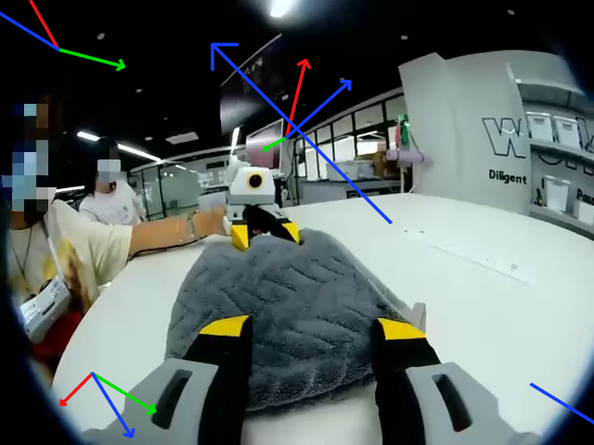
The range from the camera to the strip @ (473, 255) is 0.2 metres.
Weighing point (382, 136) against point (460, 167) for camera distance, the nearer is point (460, 167).
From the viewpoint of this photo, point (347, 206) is 0.7 metres away.
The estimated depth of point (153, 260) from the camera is 0.3 metres.
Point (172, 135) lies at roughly 3.9 metres from the camera.
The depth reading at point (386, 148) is 3.6 metres.
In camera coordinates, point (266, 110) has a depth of 0.7 metres.
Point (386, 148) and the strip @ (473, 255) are 4.0 metres apart.
